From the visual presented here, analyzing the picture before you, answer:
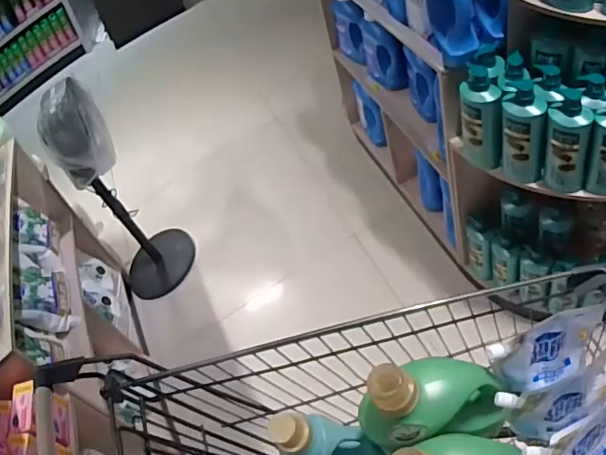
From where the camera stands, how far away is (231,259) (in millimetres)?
2113

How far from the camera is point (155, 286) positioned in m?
2.05

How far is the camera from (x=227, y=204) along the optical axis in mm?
2349

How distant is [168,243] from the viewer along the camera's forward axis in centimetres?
210.8

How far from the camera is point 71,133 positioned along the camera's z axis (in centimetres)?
152.1

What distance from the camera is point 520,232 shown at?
1342 millimetres

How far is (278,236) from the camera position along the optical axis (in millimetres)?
2069

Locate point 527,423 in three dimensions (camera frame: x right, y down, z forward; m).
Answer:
(0.320, 0.288, 0.726)

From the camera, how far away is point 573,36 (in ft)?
3.13

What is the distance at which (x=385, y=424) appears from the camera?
2.373ft
